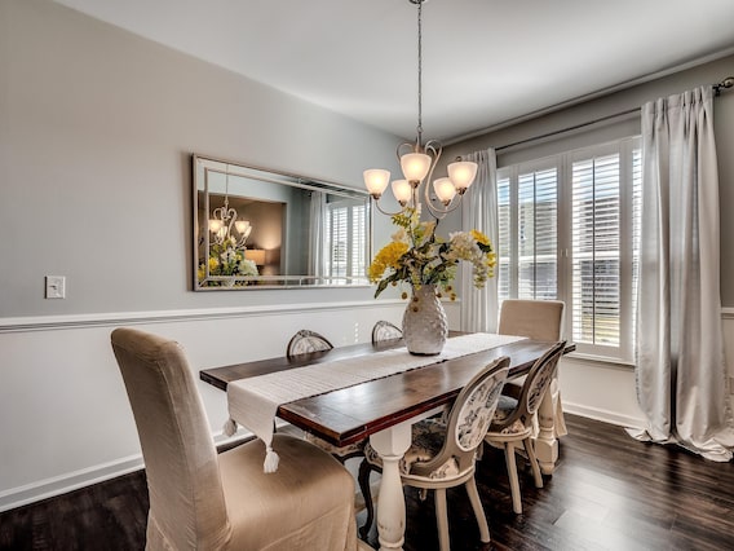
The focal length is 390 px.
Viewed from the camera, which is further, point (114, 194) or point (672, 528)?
point (114, 194)

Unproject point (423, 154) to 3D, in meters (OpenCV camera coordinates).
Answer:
(0.30, -0.64, 2.06)

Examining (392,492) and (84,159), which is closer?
(392,492)

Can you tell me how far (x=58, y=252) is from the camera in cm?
208

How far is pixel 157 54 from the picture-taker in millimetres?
2432

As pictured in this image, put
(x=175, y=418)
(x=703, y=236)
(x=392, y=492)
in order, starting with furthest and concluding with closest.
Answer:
(x=703, y=236) → (x=392, y=492) → (x=175, y=418)

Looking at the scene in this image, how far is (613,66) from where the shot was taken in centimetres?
274

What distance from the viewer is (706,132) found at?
2.60 m

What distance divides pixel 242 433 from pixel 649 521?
7.97 ft

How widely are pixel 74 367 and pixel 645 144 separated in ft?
13.1

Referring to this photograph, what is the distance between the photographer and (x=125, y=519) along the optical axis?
1828mm

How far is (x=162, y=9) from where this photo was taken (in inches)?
83.5

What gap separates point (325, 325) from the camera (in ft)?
11.0

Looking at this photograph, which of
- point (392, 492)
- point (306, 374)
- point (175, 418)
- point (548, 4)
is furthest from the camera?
point (548, 4)

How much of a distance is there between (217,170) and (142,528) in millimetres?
2091

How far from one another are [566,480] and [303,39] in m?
3.03

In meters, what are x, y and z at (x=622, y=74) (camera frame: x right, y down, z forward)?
(1.85, -1.46, 2.84)

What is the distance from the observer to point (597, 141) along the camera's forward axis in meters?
3.20

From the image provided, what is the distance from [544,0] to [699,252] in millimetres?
1898

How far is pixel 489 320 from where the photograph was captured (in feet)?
12.3

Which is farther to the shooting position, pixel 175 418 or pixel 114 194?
pixel 114 194

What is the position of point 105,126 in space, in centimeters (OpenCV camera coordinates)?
(-152, -86, 223)

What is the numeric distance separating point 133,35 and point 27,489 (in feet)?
8.48
